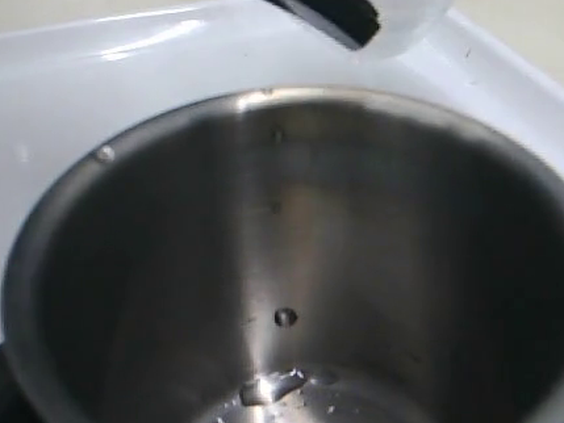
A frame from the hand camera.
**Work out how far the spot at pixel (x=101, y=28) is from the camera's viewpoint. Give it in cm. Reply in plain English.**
29.4 centimetres, roughly.

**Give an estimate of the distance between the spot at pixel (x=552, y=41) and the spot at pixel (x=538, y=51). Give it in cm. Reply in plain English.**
1.4 centimetres or so.

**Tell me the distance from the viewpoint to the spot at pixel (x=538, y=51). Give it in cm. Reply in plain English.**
Approximately 29.1 centimetres.

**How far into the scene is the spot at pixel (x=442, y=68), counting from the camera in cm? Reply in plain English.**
Its depth is about 27.7 centimetres.

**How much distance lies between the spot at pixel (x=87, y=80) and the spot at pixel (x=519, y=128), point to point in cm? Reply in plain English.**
I'd say 17.8 centimetres.

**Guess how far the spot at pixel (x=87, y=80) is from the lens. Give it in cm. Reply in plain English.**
Looks like 27.7 centimetres.

